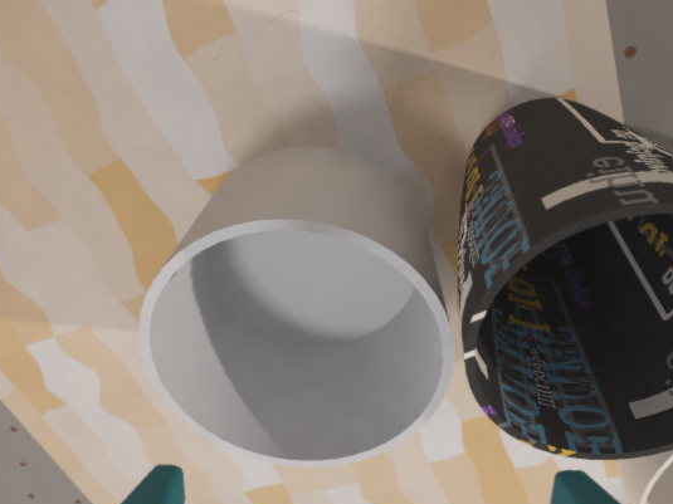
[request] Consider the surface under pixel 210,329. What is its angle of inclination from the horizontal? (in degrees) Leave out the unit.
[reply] 86
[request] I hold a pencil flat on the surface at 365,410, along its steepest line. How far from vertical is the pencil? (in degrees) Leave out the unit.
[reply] 3
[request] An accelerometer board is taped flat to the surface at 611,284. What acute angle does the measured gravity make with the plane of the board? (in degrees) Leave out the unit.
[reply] 7
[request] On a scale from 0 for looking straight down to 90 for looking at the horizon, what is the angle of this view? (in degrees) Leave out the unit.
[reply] 30
